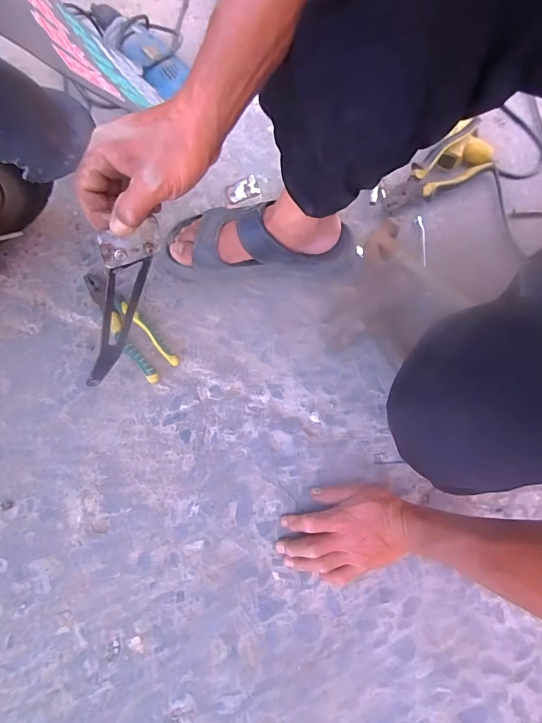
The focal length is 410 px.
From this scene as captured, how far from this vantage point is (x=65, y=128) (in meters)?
0.474

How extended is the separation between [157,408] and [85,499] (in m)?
0.151

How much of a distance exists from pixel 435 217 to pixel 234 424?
45.9 cm

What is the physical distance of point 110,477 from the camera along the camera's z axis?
0.559 metres

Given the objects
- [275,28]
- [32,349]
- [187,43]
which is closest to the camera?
[275,28]

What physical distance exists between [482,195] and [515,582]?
1.891 feet

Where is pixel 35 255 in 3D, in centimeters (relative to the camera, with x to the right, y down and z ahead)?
(-37.0, -16.6, 64.0)

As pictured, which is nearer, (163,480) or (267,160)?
(163,480)

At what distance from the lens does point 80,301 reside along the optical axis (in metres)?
0.616

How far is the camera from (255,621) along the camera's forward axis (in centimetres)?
51.7

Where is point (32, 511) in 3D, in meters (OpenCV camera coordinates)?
(-0.318, 0.199, 0.544)

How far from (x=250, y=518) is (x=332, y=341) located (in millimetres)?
270

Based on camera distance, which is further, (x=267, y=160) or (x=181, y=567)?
(x=267, y=160)

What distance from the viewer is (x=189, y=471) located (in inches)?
22.13

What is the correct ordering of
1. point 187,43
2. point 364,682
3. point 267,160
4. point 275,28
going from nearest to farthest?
point 275,28 → point 364,682 → point 267,160 → point 187,43

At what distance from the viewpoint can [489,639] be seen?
1.703 ft

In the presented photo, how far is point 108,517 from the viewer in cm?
54.6

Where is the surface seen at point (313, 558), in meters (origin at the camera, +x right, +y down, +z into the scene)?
(0.053, 0.243, 0.504)

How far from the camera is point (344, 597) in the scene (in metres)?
0.526

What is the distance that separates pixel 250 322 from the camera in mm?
615

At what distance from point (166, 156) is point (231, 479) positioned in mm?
408

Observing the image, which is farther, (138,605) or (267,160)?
(267,160)

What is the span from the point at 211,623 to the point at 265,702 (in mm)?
110
